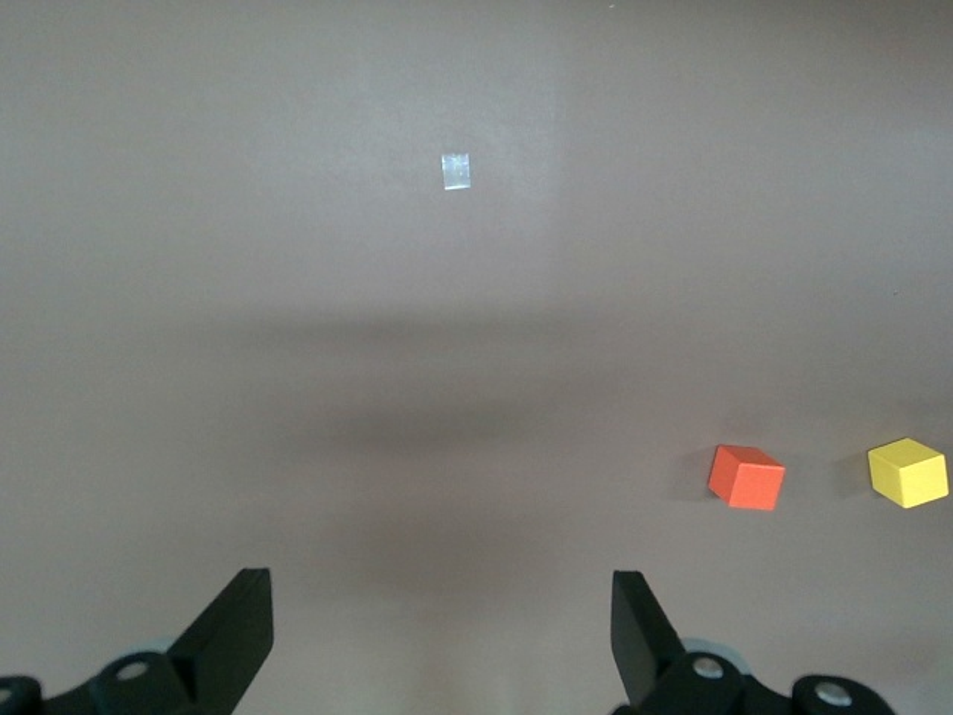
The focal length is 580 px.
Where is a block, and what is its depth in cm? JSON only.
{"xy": [909, 469], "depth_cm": 58.7}
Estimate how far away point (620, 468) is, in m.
0.61
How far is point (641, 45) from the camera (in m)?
0.51
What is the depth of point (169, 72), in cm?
48.5
